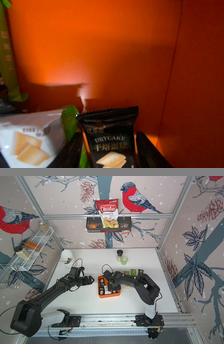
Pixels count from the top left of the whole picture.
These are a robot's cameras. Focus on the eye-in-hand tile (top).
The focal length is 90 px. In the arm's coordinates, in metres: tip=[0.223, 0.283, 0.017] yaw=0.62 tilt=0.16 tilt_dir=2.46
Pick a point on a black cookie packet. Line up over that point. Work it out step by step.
Black cookie packet: pixel (110, 139)
Spot straight below the gripper: (108, 136)
Offset right in the picture ≈ 0.002 m
Offset up in the picture ≈ 0.004 m
Picture right, in the arm's axes = (cos(yaw), sin(yaw)) = (cos(0.62), sin(0.62)) = (0.814, 0.581)
Picture up, in the arm's axes = (-sin(yaw), cos(yaw)) = (-0.581, 0.814)
Move = offset right × picture right + offset up × picture up = 0.002 × (0.814, 0.581) + 0.004 × (-0.581, 0.814) = (-0.001, 0.004) m
Goal = tip + move = (0.223, 0.283) + (-0.001, 0.004) = (0.222, 0.287) m
Distance to move = √((-0.001)² + 0.004²) = 0.004 m
Lined up already (within 0.02 m)? 0.004 < 0.02, so yes
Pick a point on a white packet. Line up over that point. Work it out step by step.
White packet: pixel (26, 139)
Spot straight below the gripper: (108, 136)
Offset right in the picture ≈ -0.054 m
Offset up in the picture ≈ 0.024 m (measured parallel to the ground, though from here the point appears below the landing spot)
Picture right, in the arm's axes = (cos(yaw), sin(yaw)) = (cos(0.62), sin(0.62)) = (0.814, 0.581)
Picture up, in the arm's axes = (-sin(yaw), cos(yaw)) = (-0.581, 0.814)
Move = offset right × picture right + offset up × picture up = -0.054 × (0.814, 0.581) + 0.024 × (-0.581, 0.814) = (-0.058, -0.012) m
Goal = tip + move = (0.223, 0.283) + (-0.058, -0.012) = (0.165, 0.271) m
Distance to move = √((-0.058)² + (-0.012)²) = 0.059 m
Lined up already (within 0.02 m)? 0.059 ≥ 0.02, so no
